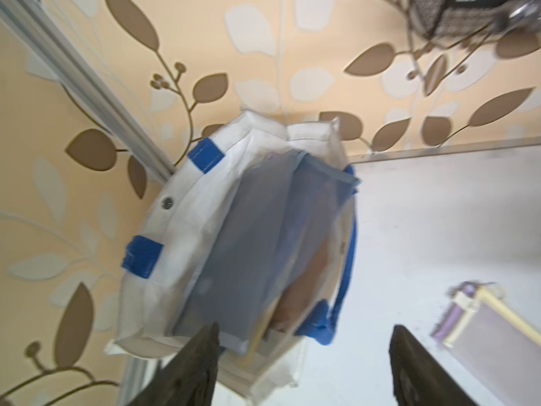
Q1. Gust hitting the white canvas bag at (170,218) on its outward-facing side: would it move right or left in the photo?
A) left
B) right
A1. B)

Q2. If a crop mistakenly cut the part of the white canvas bag at (170,218) out of the photo, which half was kept, left or right?
A) right
B) left
A2. A)

